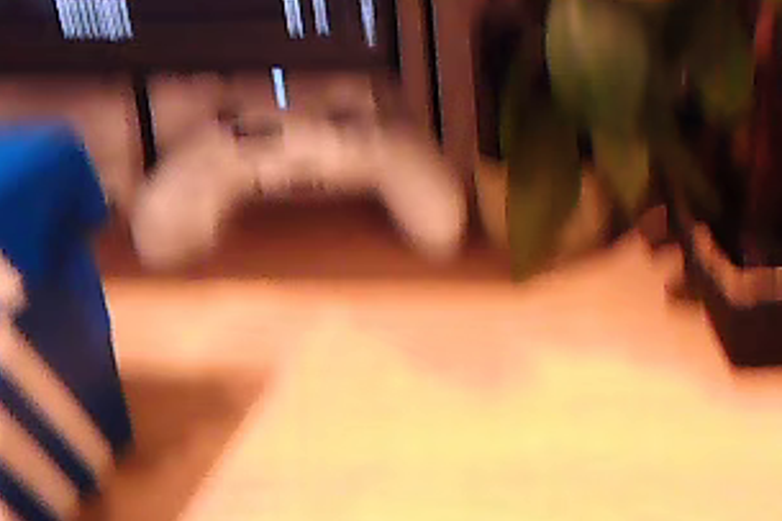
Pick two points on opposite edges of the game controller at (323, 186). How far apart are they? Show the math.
Physical span ≈ 15.4 cm
Edges: (136, 192), (459, 183)
Span in the image = √((459 - 136)² + (192 - 183)²) = 323 px
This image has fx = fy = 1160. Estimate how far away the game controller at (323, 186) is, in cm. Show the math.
Depth = focal length · physical span / span in the image = 1160 · 15.4 / 323 = 55.3 cm
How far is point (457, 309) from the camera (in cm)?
51.2
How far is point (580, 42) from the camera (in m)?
0.410
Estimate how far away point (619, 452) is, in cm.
40.9
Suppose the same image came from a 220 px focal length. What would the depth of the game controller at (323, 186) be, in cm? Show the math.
Depth = focal length · physical span / span in the image = 220 · 15.4 / 323 = 10.5 cm
